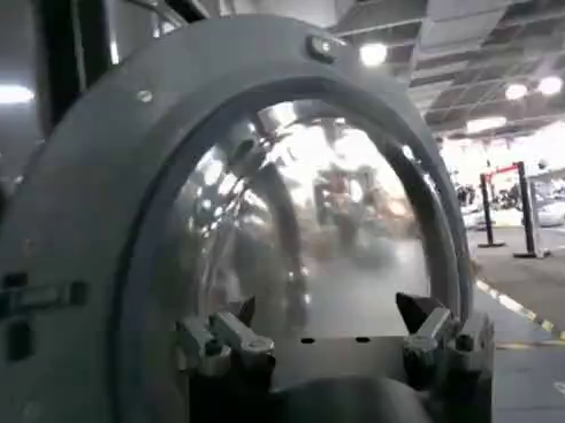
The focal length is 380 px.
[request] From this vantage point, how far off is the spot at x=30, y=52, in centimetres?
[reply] 29 cm
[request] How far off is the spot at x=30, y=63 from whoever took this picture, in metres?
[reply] 0.29 m
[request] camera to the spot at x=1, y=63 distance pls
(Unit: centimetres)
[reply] 27 cm
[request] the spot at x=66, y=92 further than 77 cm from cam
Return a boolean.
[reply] False
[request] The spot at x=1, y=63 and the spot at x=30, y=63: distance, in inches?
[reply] 1 in
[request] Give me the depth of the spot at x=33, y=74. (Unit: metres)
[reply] 0.29 m
